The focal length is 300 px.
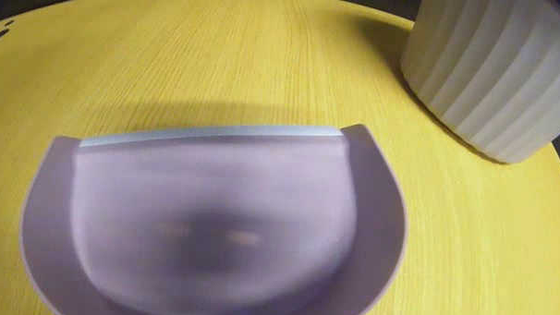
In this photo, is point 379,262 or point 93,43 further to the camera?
point 93,43

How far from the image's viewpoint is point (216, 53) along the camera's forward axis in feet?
0.886

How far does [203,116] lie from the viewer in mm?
216

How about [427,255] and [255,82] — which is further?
[255,82]

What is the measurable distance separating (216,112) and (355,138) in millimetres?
103

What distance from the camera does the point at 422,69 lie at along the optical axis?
247mm

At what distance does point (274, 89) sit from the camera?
24.7cm

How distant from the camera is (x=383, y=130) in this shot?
9.37 inches

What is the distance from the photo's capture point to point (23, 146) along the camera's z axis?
0.179m

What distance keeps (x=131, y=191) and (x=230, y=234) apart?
67 mm

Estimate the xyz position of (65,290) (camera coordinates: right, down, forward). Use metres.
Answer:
(-0.101, 0.068, 0.099)

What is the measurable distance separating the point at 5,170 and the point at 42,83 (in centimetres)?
12.0

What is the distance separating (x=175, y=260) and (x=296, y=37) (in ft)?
0.934

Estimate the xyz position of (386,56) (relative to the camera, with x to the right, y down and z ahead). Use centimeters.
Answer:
(13.1, -14.0, 32.0)

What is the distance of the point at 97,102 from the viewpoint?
0.700 ft

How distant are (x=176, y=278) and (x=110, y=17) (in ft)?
1.237

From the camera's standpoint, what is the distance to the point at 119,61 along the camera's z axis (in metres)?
0.249

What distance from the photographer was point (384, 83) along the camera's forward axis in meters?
0.282

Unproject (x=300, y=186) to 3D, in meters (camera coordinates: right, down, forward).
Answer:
(0.013, 0.019, 0.179)

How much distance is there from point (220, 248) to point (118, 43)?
0.272m

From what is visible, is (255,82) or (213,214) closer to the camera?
(213,214)
